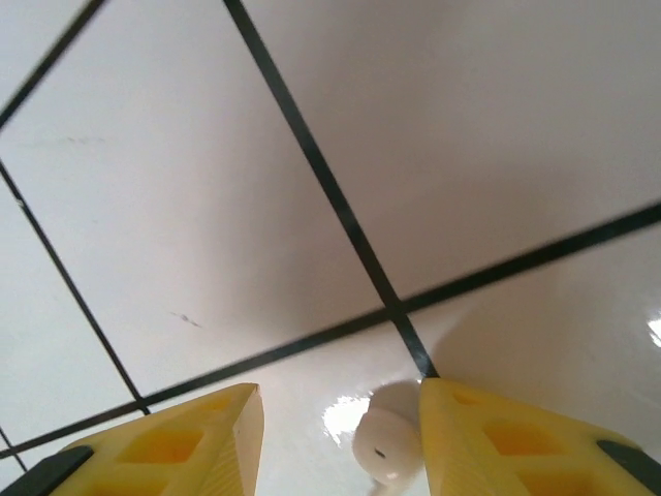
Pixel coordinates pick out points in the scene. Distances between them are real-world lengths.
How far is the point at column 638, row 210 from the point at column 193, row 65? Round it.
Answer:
4 inches
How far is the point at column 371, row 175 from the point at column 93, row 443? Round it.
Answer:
3 inches
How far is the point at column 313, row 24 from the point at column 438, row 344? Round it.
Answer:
3 inches
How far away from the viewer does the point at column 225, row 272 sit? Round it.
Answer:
4 inches
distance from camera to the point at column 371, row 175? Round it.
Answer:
3 inches
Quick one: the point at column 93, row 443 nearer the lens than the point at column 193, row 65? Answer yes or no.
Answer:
yes
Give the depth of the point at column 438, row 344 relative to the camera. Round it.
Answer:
4 inches
